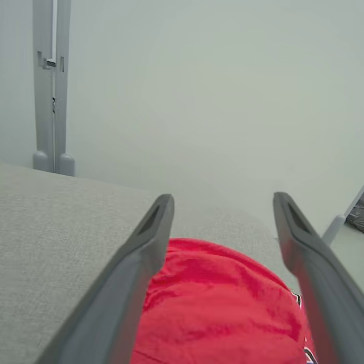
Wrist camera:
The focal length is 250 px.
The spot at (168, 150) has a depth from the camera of 30in.
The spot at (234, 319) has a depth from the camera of 8in.
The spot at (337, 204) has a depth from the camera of 32in.
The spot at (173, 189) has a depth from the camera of 32in.
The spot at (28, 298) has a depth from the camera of 10in.
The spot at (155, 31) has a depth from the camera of 23in.
